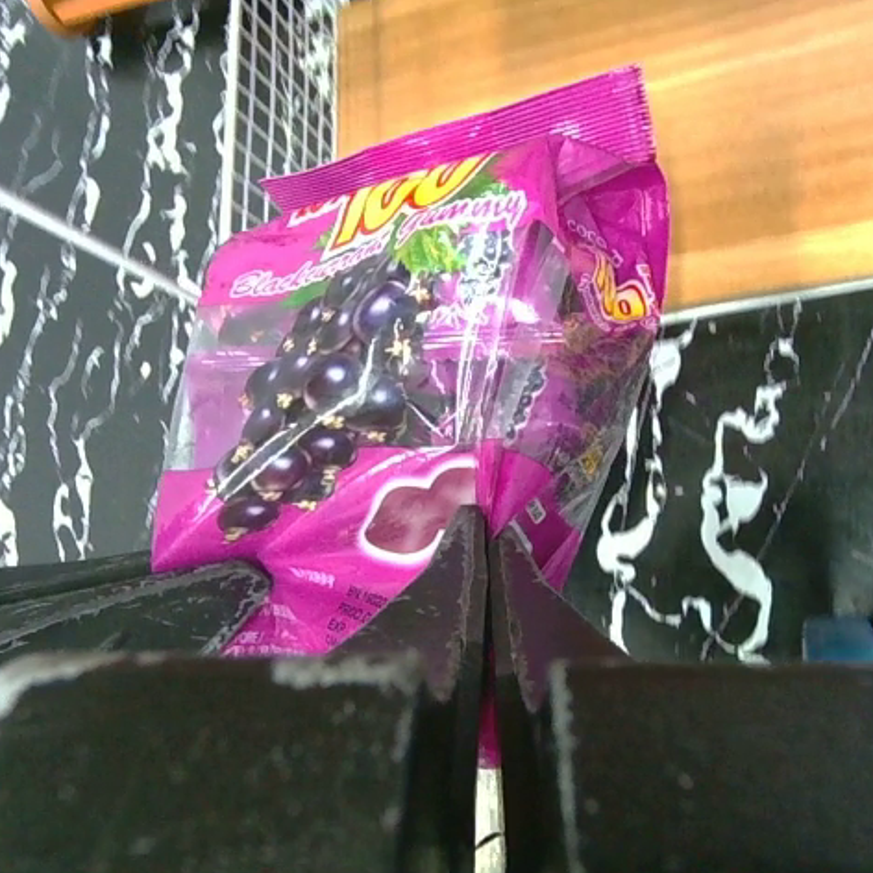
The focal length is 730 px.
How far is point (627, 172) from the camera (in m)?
0.182
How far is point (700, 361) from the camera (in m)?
0.283
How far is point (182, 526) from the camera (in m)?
0.177
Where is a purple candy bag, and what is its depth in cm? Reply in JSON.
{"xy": [418, 346], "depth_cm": 16.1}
